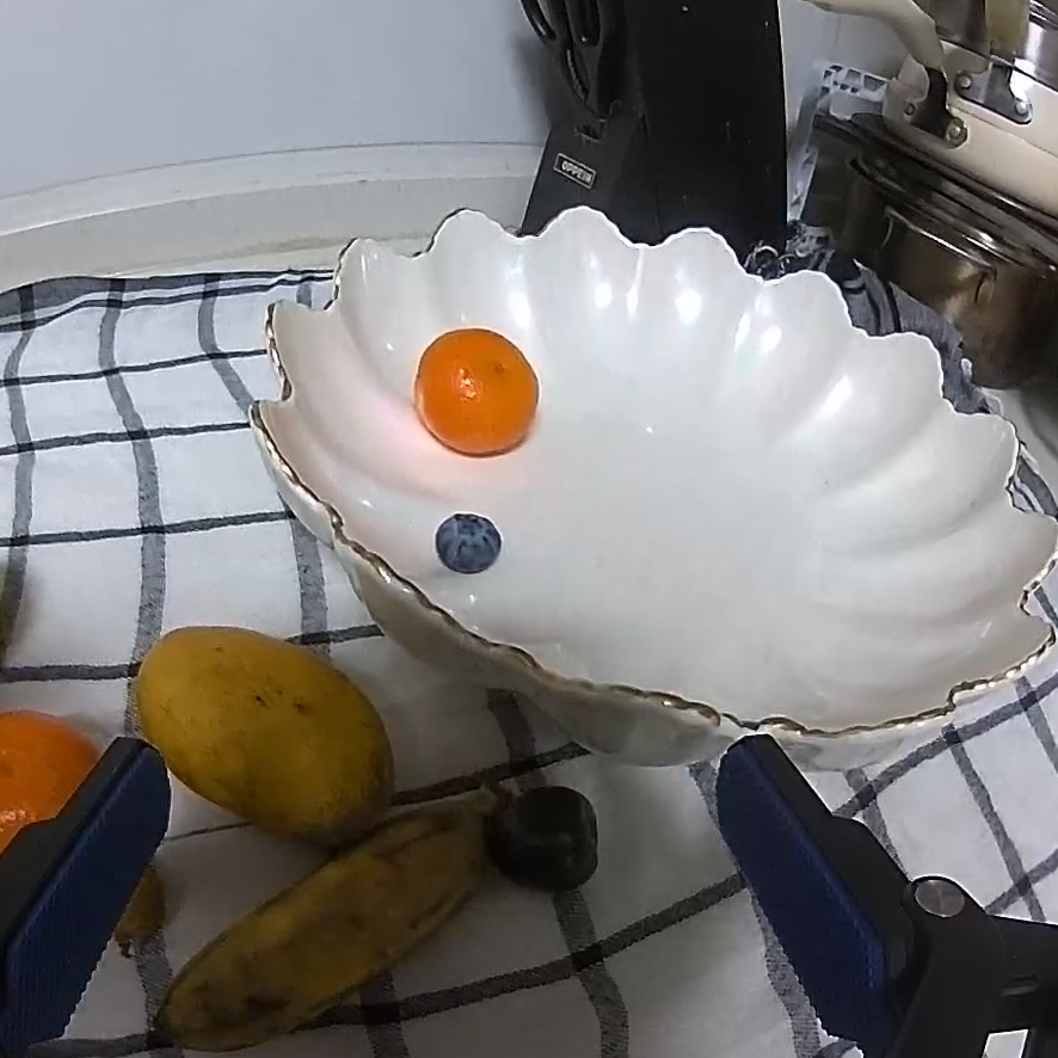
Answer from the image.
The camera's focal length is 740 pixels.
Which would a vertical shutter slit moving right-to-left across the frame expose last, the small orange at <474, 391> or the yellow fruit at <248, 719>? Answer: the yellow fruit
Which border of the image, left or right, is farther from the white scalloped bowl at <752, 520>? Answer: left
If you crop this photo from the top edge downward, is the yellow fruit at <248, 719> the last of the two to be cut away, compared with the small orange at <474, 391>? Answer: yes
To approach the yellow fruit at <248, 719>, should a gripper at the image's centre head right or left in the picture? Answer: left
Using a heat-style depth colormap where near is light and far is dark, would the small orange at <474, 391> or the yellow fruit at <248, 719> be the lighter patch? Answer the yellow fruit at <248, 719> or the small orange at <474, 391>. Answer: the yellow fruit
